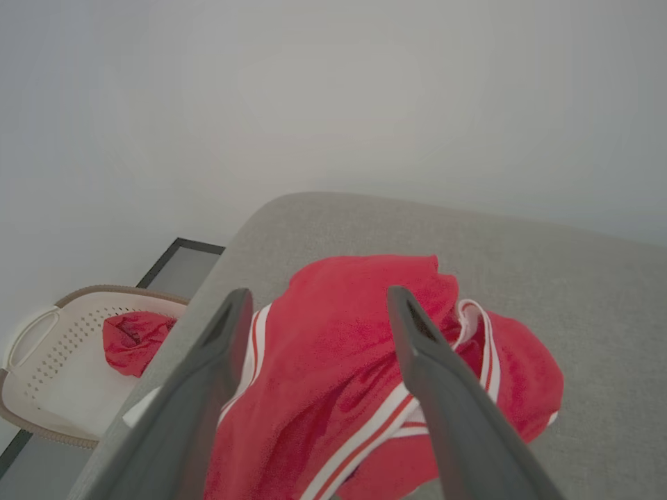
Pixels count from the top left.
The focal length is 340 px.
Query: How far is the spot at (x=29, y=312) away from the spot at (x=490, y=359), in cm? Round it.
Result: roughly 70cm
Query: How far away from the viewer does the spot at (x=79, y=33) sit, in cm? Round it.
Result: roughly 49cm
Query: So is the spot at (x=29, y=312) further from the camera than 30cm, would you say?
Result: yes
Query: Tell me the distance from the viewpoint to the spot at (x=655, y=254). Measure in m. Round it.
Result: roughly 0.40m
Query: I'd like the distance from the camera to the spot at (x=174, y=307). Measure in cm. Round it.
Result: roughly 60cm
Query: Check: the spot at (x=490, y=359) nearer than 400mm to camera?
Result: yes
